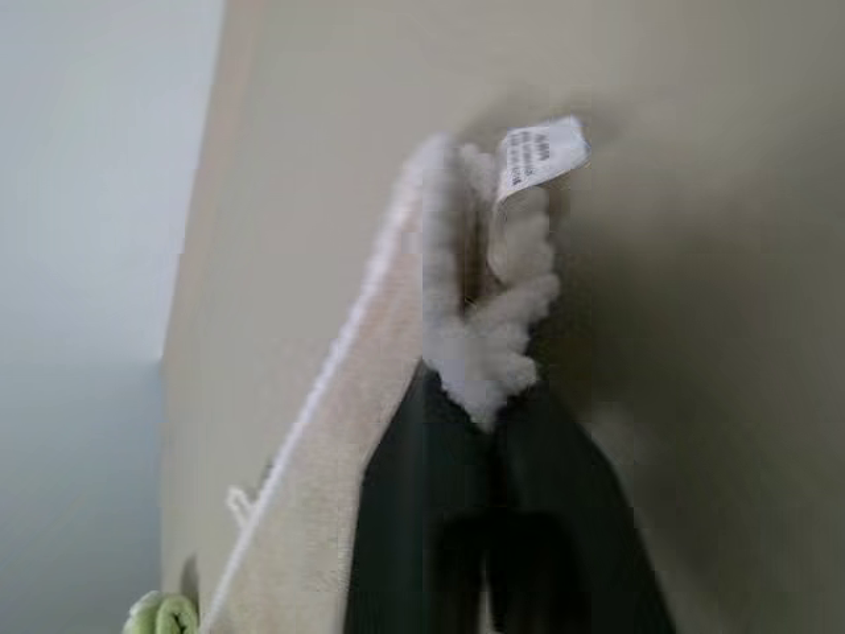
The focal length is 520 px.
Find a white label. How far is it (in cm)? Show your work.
Location: (538, 152)
Edges: (499, 168), (581, 132)
Span in the image = √((581 − 499)² + (168 − 132)²) = 90 px
Physical span ≈ 1.7 cm
Distance from the camera = focal length × physical span ÷ span in the image = 520 × 1.7 ÷ 90 = 9.8 cm
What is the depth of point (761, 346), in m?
0.074
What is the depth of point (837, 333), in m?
0.067
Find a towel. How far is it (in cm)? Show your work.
Location: (160, 613)
Edges: (130, 612), (196, 612)
Span in the image = 196 − 130 = 66 px
Physical span ≈ 5.6 cm
Distance from the camera = focal length × physical span ÷ span in the image = 520 × 5.6 ÷ 66 = 44.1 cm
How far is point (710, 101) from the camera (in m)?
0.081
